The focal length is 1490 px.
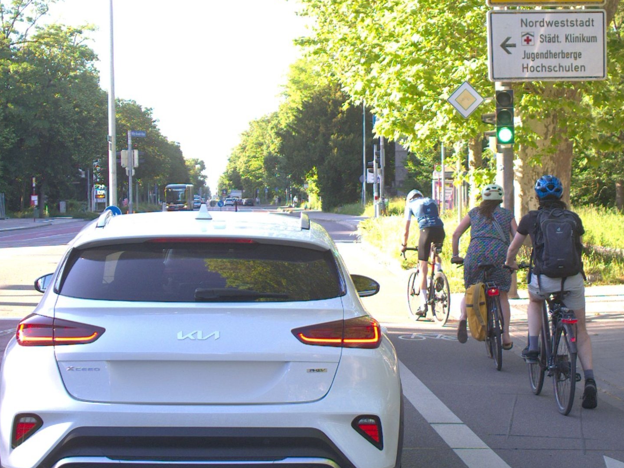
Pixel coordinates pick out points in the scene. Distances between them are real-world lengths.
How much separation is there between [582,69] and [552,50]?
1.77ft

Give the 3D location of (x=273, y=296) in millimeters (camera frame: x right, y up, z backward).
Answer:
(-160, -261, -6196)

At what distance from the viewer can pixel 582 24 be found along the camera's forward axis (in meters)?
22.3

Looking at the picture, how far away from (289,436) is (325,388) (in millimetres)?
252

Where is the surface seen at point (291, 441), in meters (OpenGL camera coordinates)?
(-0.08, -0.85, -6.10)

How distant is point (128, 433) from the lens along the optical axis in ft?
19.7

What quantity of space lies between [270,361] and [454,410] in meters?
5.40

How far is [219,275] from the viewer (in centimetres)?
620

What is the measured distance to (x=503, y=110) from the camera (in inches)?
1067

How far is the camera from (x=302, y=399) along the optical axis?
20.0 ft

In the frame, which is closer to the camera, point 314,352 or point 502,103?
point 314,352

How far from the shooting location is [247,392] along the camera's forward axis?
6.10 metres

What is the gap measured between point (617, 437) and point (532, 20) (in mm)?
12929

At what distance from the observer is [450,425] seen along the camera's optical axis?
10505 mm

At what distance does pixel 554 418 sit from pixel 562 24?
12.3 meters

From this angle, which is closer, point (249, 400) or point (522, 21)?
point (249, 400)

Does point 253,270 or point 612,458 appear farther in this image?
point 612,458

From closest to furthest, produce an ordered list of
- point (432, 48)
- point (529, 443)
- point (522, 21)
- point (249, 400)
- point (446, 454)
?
point (249, 400), point (446, 454), point (529, 443), point (522, 21), point (432, 48)

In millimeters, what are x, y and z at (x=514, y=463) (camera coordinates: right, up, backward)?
(1232, -1391, -9095)

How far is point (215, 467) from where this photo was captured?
600 centimetres

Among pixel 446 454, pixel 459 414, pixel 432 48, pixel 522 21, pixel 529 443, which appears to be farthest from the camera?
pixel 432 48

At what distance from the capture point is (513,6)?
2212 cm

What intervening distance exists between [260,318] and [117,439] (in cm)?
75
